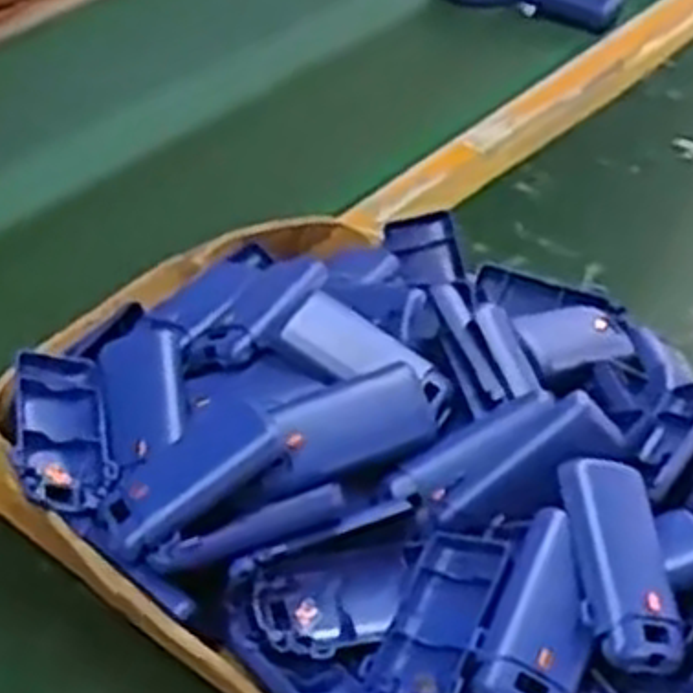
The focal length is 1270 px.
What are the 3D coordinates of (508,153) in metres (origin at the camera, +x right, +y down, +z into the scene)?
(0.123, -0.147, 0.998)

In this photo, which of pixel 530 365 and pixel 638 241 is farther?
pixel 638 241

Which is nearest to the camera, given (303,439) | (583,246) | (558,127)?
(303,439)

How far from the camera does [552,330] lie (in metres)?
0.718

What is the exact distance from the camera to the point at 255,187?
96.3cm

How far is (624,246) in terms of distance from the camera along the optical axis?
35.96 inches

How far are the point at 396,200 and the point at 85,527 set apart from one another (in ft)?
1.392

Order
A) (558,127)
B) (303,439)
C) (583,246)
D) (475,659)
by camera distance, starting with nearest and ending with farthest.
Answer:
(475,659), (303,439), (583,246), (558,127)

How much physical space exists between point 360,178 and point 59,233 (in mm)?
239

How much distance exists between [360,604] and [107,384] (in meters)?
0.175

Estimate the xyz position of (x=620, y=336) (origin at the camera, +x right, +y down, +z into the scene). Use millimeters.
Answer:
(154, -5, 741)

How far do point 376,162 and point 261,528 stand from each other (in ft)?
1.616

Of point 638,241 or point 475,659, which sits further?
point 638,241

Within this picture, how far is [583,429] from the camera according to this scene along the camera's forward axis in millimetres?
599

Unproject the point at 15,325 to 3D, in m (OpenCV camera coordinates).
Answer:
(-0.208, -0.013, 0.785)

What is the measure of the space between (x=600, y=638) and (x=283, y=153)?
0.568 meters

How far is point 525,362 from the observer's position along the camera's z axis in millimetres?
658

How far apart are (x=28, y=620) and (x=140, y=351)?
151mm

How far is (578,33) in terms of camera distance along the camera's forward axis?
119.0 cm

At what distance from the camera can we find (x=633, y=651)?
0.534 meters

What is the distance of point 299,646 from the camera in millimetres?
561

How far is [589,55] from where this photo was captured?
1.133 m

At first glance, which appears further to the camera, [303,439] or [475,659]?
[303,439]
